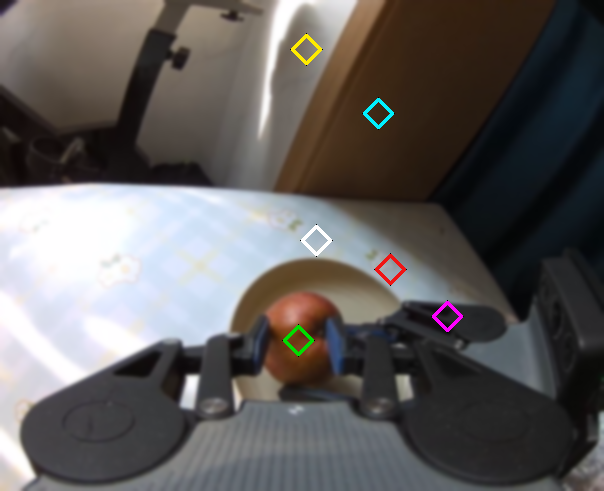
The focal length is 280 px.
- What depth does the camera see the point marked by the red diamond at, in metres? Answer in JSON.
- {"answer_m": 0.338}
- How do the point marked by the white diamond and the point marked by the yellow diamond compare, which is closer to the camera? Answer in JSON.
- {"answer": "point marked by the white diamond"}
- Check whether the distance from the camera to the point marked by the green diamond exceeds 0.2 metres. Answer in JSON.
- {"answer": false}
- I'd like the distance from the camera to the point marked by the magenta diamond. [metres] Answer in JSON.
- {"answer_m": 0.172}
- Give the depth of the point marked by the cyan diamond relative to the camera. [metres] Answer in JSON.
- {"answer_m": 0.332}
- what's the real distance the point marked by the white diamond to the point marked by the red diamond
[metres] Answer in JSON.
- {"answer_m": 0.101}
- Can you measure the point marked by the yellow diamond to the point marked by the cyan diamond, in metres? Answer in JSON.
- {"answer_m": 0.181}
